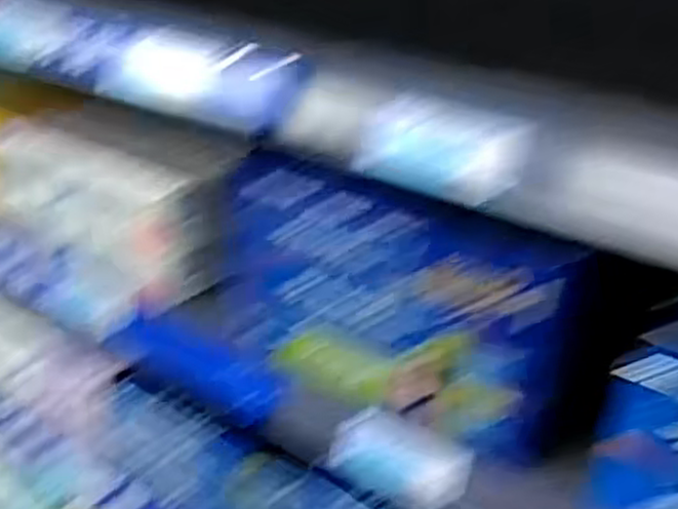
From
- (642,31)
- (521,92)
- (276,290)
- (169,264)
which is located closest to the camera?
(276,290)

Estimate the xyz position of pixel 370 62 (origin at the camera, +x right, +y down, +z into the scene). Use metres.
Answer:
(0.037, -0.221, 0.902)

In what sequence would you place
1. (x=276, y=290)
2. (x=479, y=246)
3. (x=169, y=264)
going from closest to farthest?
1. (x=479, y=246)
2. (x=276, y=290)
3. (x=169, y=264)

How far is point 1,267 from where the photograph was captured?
73.2 centimetres

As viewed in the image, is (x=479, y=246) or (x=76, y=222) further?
(x=76, y=222)

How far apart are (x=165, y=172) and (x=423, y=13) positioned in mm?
384

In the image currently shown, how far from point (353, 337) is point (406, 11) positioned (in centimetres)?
46.2

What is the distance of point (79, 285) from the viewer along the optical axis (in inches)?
27.74

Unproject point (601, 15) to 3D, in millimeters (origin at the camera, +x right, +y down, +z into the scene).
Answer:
(258, -234, 774)

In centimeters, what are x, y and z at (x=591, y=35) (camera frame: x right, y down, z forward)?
(25.2, -21.9, 78.7)

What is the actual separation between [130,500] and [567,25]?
0.643 meters

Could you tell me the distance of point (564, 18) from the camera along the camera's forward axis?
0.794 metres

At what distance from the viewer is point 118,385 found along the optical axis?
2.432 ft

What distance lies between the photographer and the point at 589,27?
0.785 m

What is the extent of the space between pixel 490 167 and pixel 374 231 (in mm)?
113

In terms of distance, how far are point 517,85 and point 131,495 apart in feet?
1.904

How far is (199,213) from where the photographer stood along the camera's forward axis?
60.8 centimetres

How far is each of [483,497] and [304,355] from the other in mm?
157

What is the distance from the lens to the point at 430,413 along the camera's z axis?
51.9 cm

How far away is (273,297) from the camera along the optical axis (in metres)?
0.567

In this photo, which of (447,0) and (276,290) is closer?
(276,290)

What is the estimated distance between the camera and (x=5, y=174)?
0.674 meters

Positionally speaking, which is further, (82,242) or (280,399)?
(82,242)
